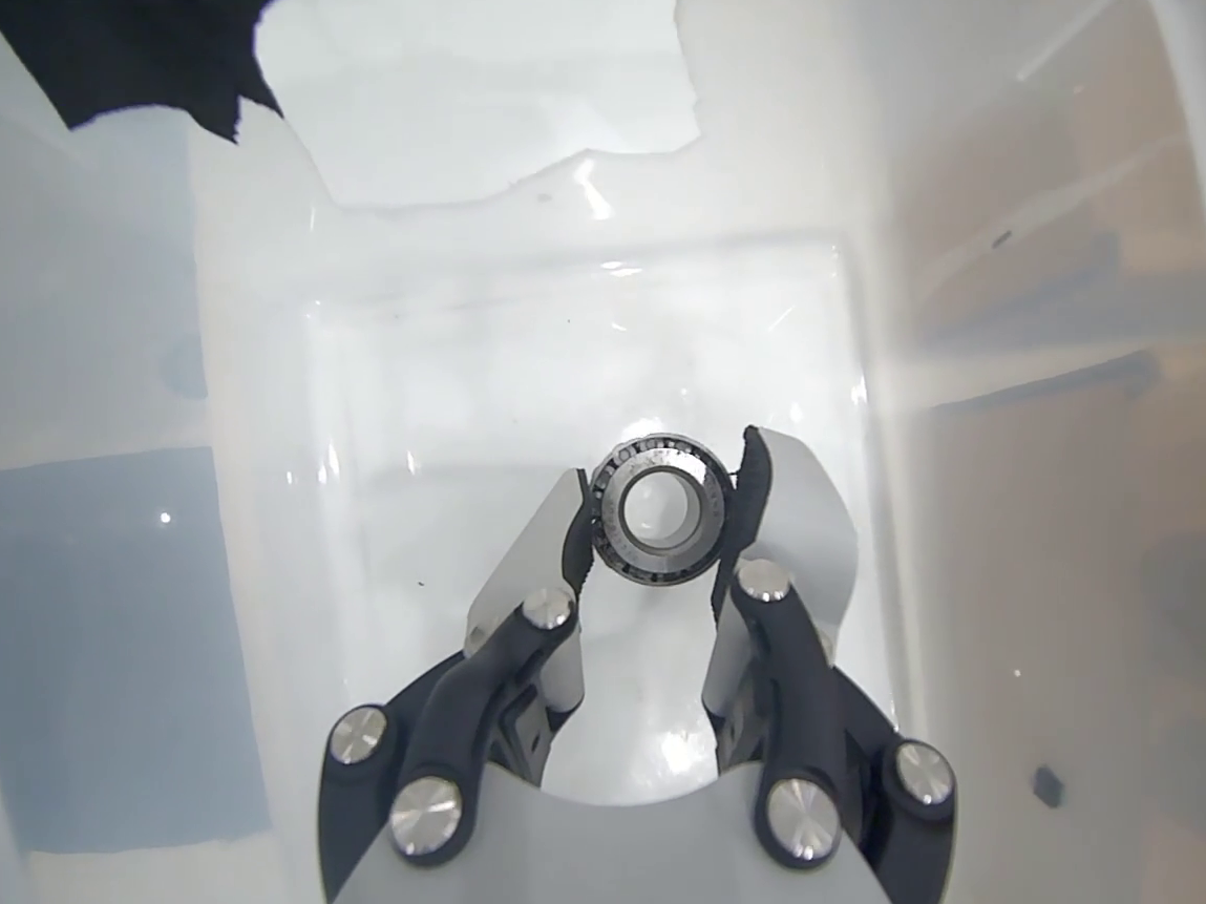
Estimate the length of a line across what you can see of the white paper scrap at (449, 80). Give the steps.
Actual span ≈ 6.7 cm
Edges: (281, 107), (679, 45)
Span in pixels = √((679 - 281)² + (107 - 45)²) = 403 px
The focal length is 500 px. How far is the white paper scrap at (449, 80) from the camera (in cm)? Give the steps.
Depth = focal length · actual span / span in pixels = 500 · 6.7 / 403 = 8.3 cm
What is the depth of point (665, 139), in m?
0.10
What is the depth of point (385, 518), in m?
0.15
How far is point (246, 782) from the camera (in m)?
0.14
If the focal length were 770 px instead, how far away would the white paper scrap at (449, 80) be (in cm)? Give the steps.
Depth = focal length · actual span / span in pixels = 770 · 6.7 / 403 = 12.8 cm
